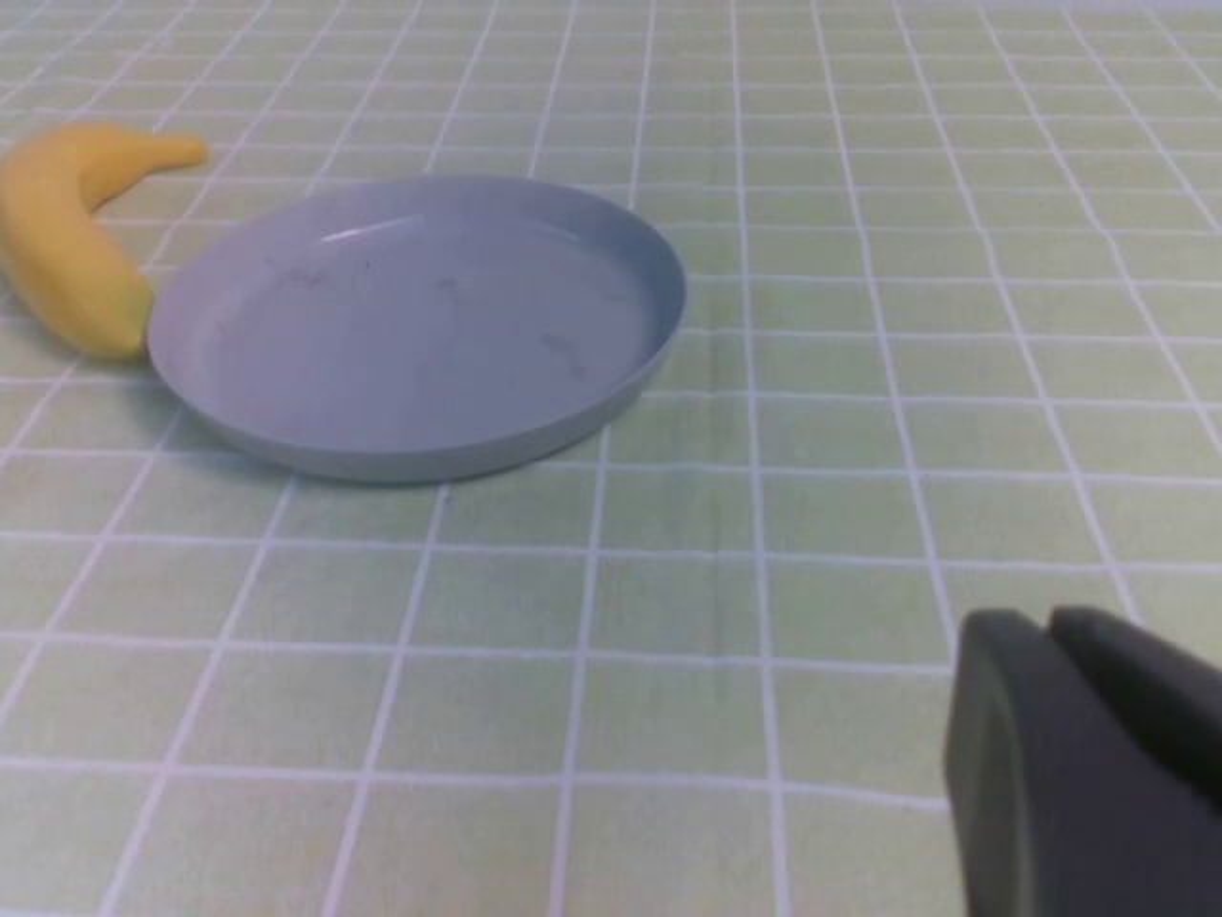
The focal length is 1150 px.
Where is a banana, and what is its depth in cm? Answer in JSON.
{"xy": [67, 228], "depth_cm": 42.5}
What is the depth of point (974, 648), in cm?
11.4
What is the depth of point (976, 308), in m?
0.44
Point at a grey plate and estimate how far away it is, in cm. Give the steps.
Position in the image: (417, 316)
Edges: (147, 329), (676, 329)
Apparent size = 676 − 147 = 529 px
Real size ≈ 18.5 cm
Distance from the camera = focal length × real size / apparent size = 1150 × 18.5 / 529 = 40.2 cm
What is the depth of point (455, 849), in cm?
26.9
